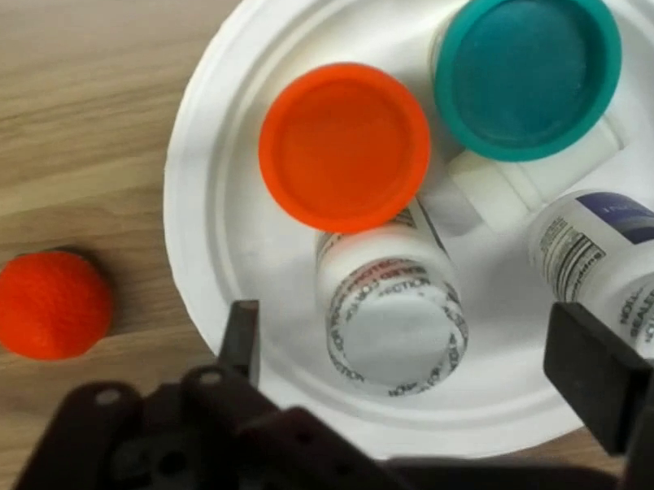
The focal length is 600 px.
[INFO] the white bottle located at [387, 288] width across: 0.038 m.
[INFO] lens-to-white bottle located at [387, 288] distance: 0.162 m.
